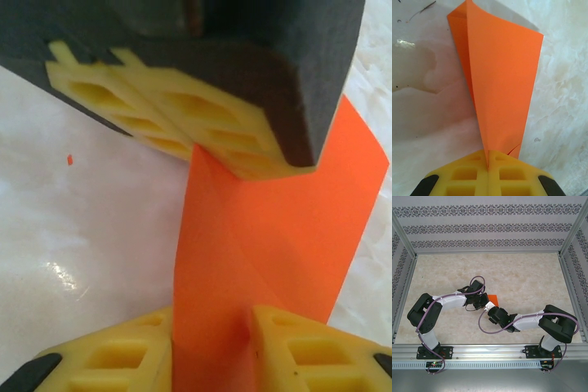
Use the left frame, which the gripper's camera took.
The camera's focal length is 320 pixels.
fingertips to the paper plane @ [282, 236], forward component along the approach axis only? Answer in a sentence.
In the gripper's forward direction, the gap from the tips to the paper plane @ [282, 236] measures 3.4 cm.
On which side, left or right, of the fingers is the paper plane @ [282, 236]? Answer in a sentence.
To grasp the paper plane @ [282, 236], the jaws have to slide right.
